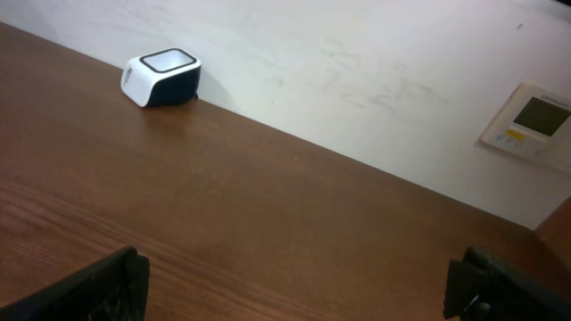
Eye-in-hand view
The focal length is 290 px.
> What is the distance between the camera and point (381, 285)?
I'd estimate 347 mm.
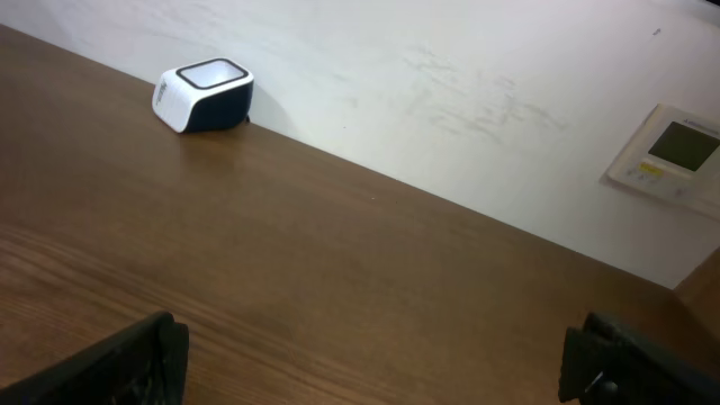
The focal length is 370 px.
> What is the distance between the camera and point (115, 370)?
I'd estimate 67 mm.
